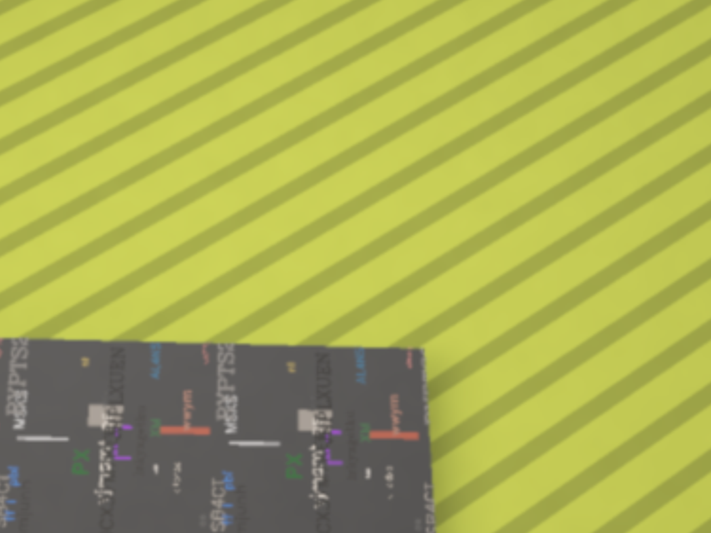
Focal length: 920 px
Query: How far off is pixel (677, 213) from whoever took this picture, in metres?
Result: 0.407 m
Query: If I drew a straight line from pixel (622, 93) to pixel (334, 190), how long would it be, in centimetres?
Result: 13.4 cm
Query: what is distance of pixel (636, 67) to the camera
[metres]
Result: 0.429 m
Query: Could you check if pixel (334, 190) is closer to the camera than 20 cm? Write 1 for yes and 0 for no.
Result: 0
